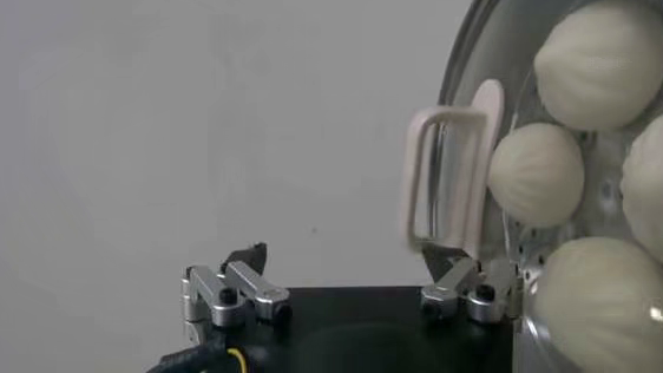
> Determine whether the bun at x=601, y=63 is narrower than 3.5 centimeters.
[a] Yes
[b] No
b
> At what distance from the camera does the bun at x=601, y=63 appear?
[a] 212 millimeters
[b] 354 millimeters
a
